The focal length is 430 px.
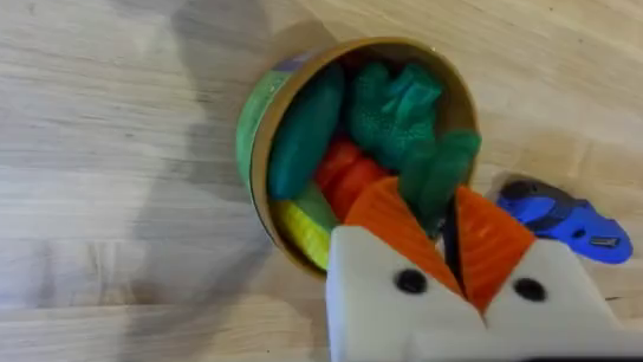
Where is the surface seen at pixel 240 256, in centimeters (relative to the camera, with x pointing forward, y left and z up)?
(32.1, 6.1, -5.6)

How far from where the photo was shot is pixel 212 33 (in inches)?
10.70

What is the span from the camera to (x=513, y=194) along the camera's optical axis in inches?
16.10

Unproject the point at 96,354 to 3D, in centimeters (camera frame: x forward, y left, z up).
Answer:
(29.4, 15.4, -11.9)

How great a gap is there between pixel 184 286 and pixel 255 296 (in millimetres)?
56

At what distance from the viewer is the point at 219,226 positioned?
308mm

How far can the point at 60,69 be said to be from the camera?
24.2 centimetres

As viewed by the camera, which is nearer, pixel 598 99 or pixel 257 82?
pixel 257 82

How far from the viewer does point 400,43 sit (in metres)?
0.220

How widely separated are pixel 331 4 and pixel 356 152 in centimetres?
11.8

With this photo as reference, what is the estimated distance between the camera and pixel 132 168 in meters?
0.273

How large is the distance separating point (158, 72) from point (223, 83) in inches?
1.59

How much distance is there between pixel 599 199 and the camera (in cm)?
50.1

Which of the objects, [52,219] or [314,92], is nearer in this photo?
[314,92]

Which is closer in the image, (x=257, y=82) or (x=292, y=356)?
(x=257, y=82)

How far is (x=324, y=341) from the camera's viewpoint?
1.245 ft

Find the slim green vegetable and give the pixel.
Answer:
[437,176]

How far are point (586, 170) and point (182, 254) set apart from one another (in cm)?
43.1
